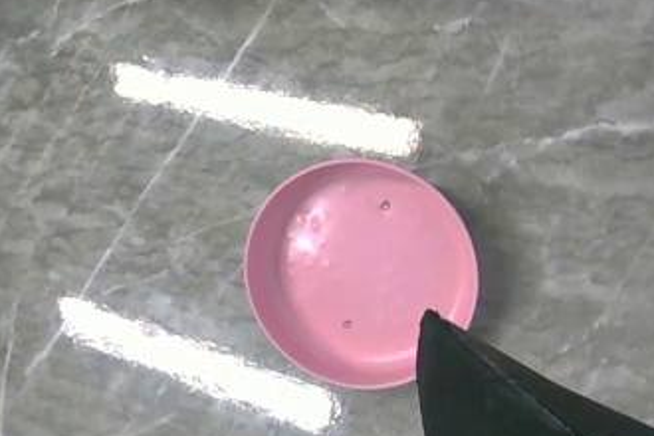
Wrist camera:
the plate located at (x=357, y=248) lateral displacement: Right: 0.074 metres
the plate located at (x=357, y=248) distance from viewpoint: 0.389 metres
